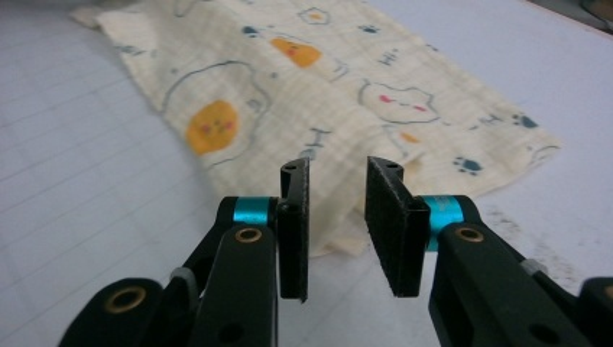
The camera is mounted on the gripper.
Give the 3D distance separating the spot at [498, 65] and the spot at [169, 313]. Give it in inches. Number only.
12
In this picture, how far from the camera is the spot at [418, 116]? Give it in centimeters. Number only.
21
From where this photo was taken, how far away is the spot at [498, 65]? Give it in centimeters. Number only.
26
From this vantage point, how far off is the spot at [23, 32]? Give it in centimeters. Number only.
23
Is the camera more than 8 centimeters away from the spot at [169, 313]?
no
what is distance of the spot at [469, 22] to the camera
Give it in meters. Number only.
0.30
